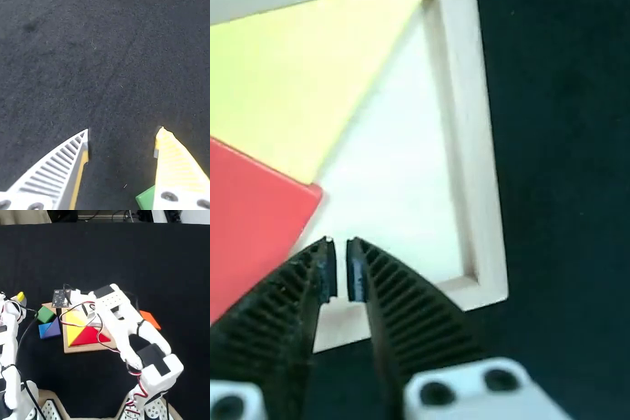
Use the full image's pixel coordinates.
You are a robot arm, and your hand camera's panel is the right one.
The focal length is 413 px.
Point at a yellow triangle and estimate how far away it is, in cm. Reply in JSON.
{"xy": [266, 82], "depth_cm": 12.0}
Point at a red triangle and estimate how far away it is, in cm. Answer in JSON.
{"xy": [211, 221], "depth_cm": 13.3}
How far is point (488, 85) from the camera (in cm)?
13.8
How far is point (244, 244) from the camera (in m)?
0.137
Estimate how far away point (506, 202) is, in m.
0.155
